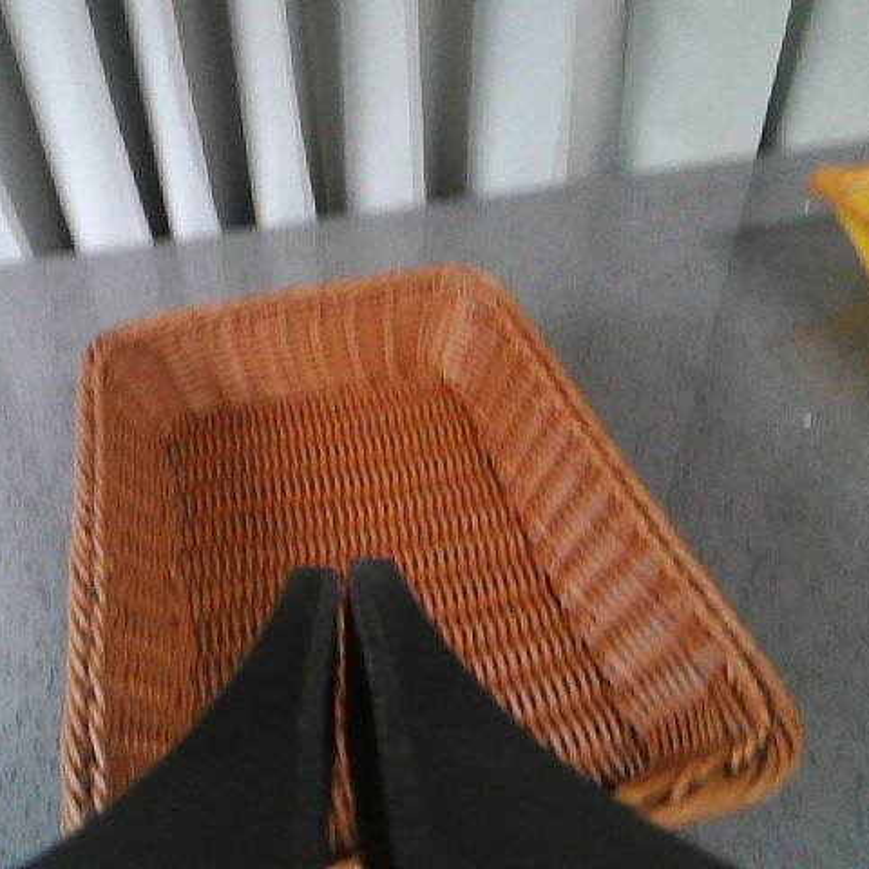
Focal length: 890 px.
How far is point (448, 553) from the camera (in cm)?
42.7
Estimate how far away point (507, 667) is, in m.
0.38
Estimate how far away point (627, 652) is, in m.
0.36
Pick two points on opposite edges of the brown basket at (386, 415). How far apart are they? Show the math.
Physical size: about 25.0 cm
Edges: (72, 549), (680, 543)
Size in pixels = sqrt((680 - 72)^2 + (549 - 543)^2) = 608 px
